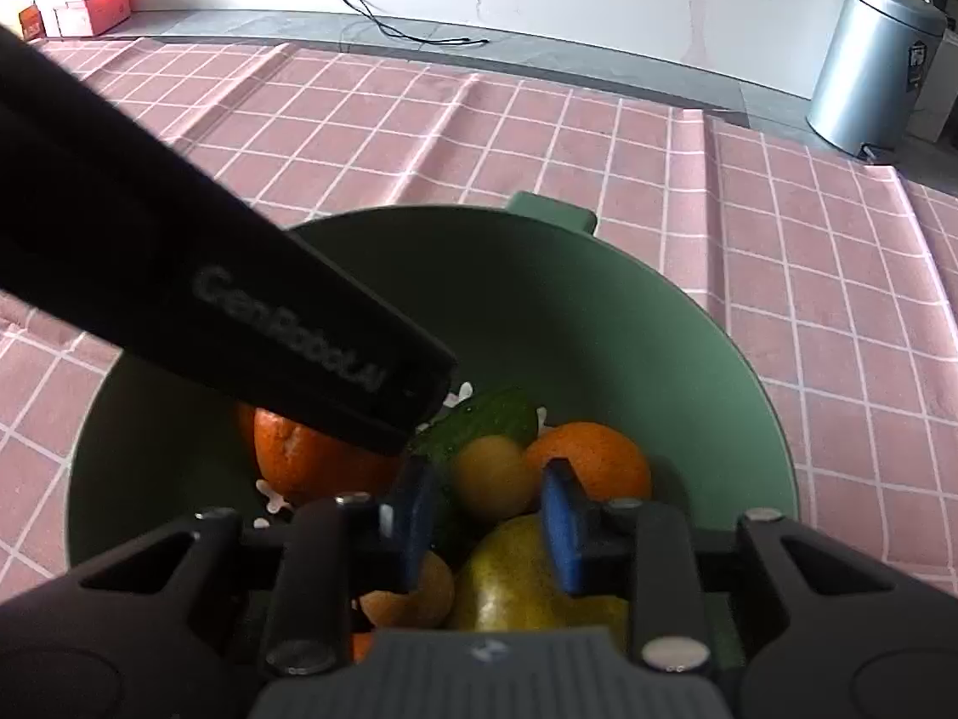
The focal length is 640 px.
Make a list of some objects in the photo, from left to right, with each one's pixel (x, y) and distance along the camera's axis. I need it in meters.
small round brown fruit: [428, 605]; 0.147 m
small round brown fruit: [493, 480]; 0.183 m
green bowl: [523, 295]; 0.229 m
orange fruit: [608, 465]; 0.190 m

